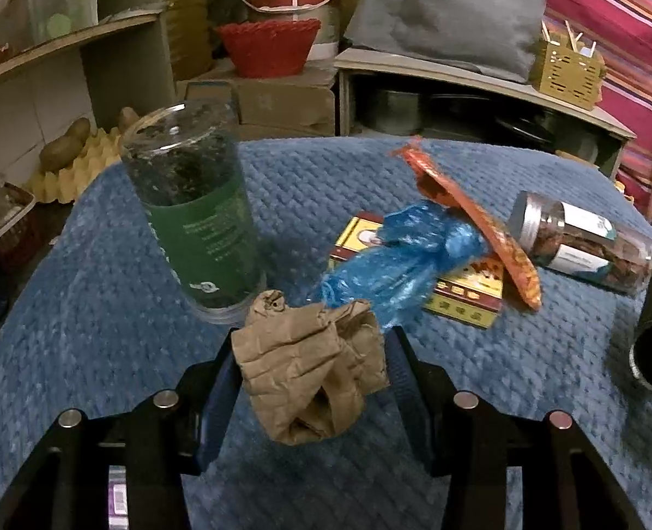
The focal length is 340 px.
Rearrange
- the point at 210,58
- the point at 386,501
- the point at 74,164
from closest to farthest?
the point at 386,501
the point at 74,164
the point at 210,58

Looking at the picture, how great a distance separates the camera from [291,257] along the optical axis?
0.26 m

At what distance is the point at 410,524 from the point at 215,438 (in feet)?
0.40

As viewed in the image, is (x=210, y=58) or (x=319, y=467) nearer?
(x=319, y=467)

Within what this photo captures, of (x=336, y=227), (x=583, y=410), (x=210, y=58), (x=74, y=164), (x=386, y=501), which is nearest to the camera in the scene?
(x=386, y=501)

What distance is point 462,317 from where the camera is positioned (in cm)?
21.1

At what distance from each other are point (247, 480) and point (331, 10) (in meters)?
0.98

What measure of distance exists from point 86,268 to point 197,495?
0.689 ft

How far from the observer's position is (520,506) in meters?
0.12

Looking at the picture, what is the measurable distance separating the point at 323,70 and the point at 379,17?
0.839 ft

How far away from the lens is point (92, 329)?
0.643ft

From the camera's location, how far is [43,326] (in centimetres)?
19.2

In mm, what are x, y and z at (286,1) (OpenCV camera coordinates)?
(-95, -668, 660)

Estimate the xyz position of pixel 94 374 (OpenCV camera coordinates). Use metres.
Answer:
(-0.149, 0.073, 0.173)

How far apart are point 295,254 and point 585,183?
1.331 ft

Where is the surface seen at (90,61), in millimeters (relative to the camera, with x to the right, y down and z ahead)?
(-563, -485, 547)

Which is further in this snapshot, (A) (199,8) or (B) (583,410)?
(A) (199,8)

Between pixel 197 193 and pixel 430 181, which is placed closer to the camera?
pixel 197 193

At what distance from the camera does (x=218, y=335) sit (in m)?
0.20

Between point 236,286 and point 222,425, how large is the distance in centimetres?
12.1

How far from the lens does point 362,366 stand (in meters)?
0.11

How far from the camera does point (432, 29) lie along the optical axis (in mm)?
635

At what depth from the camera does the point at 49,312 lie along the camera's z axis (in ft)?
0.67
